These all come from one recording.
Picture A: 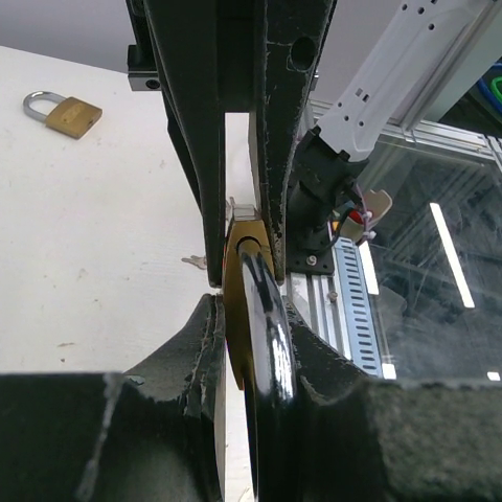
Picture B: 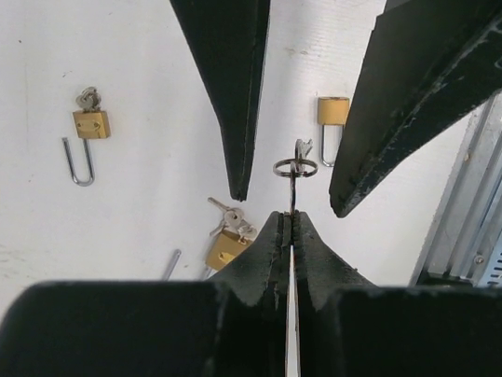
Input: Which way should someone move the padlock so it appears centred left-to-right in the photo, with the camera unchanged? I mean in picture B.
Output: Right.
